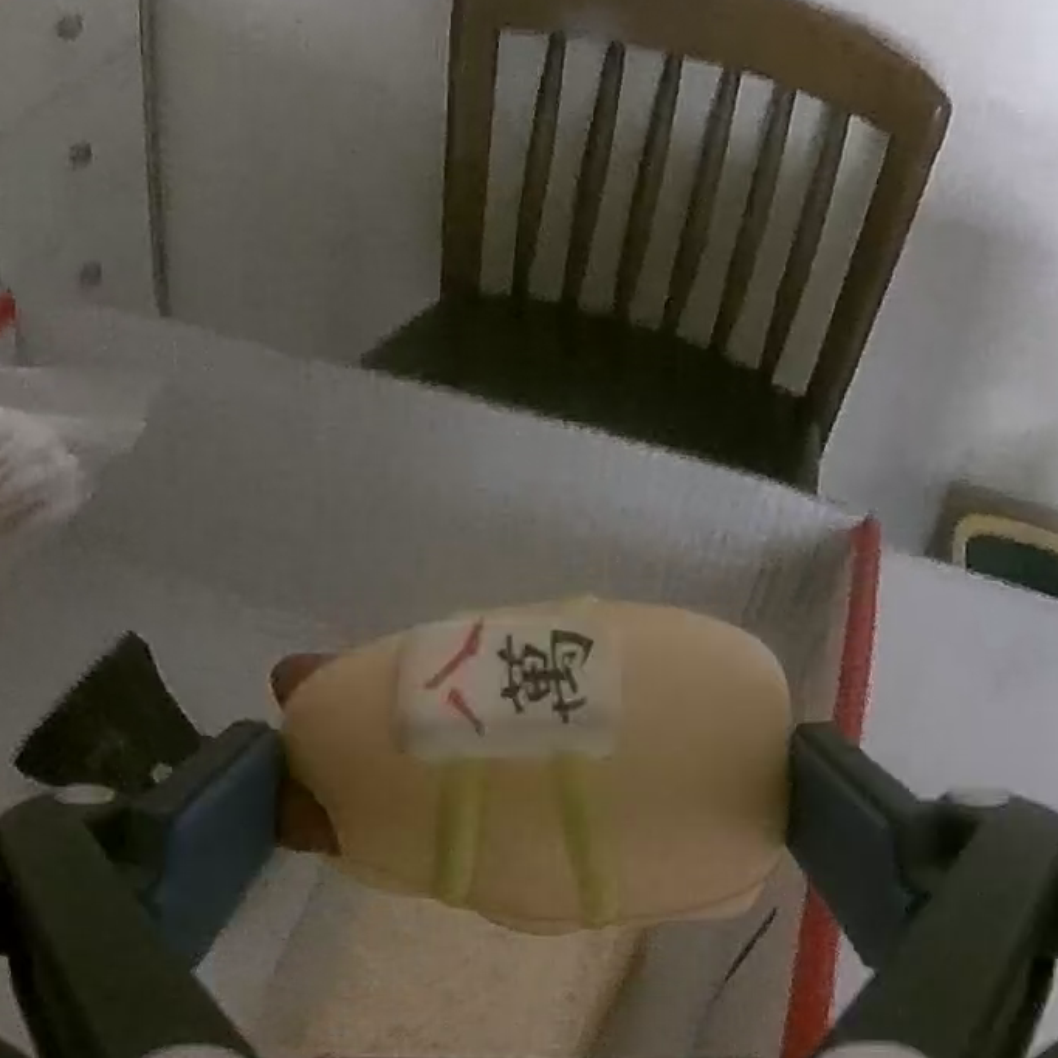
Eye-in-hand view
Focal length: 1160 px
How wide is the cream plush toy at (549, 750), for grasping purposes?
About 41mm, judging by the image.
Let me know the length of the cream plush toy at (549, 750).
60mm.
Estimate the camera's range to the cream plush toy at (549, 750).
Looks like 131mm.
